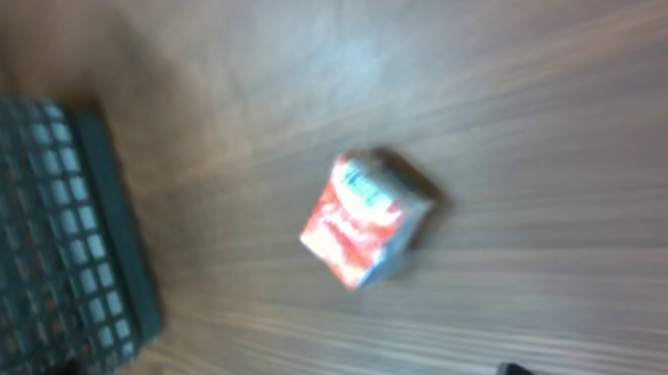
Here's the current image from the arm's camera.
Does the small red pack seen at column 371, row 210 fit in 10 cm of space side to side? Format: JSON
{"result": true}
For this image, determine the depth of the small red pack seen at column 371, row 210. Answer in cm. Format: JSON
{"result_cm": 25.3}
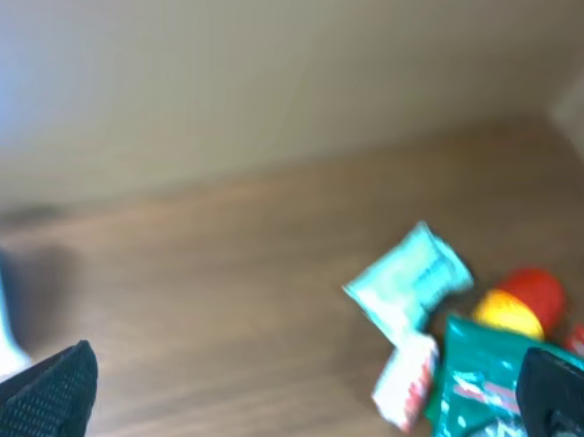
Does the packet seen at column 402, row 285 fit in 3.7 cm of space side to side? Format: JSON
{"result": false}
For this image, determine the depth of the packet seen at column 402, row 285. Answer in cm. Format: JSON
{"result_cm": 45.8}
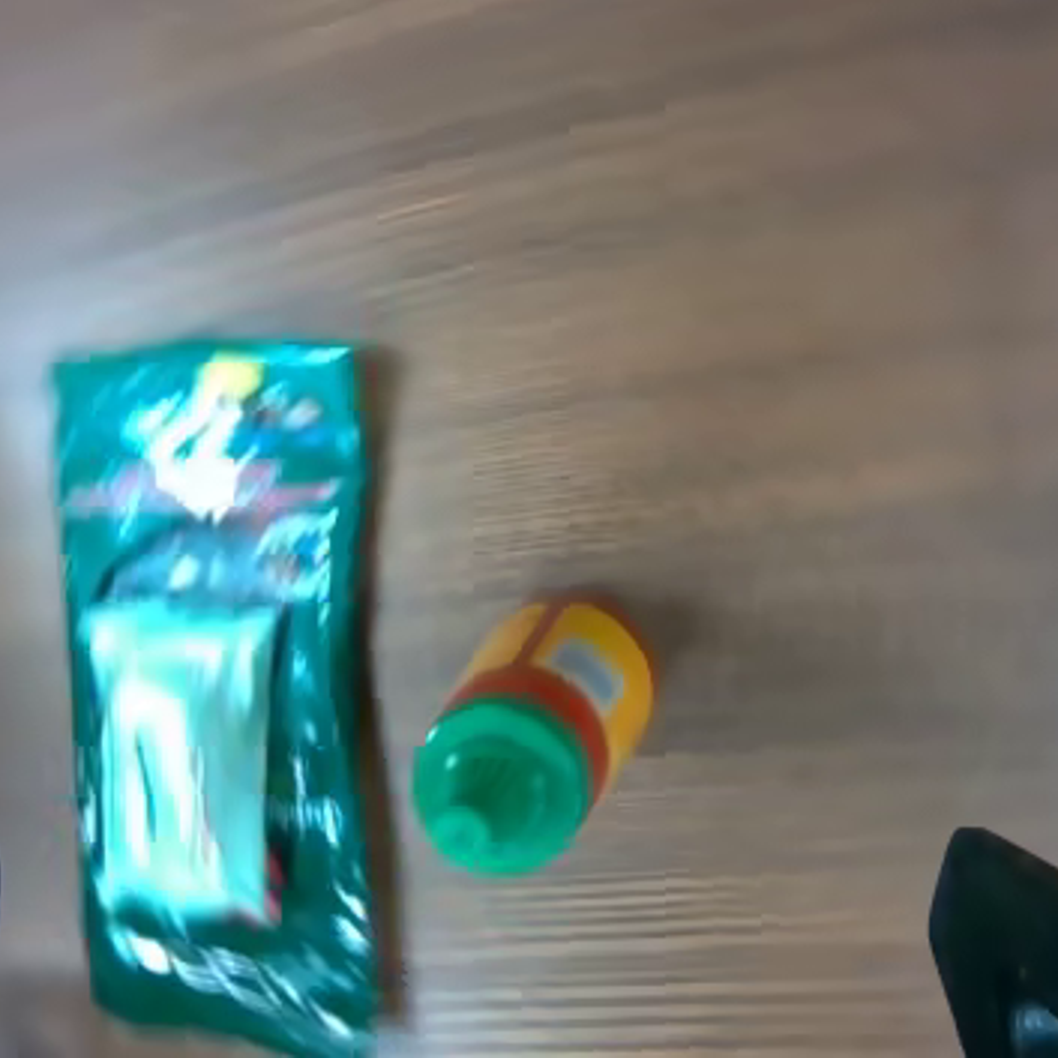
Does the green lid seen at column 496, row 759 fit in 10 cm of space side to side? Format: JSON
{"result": true}
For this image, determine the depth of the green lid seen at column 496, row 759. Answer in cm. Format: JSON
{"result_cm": 22.0}
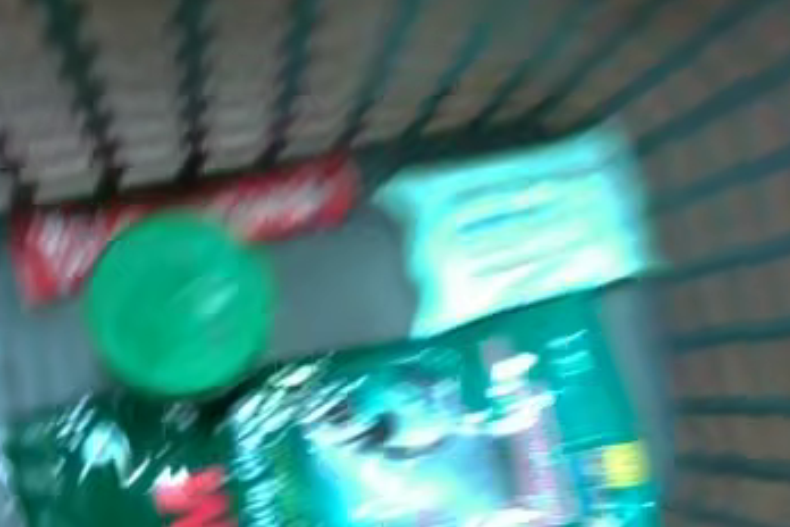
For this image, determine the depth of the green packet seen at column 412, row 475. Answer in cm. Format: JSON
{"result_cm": 34.5}
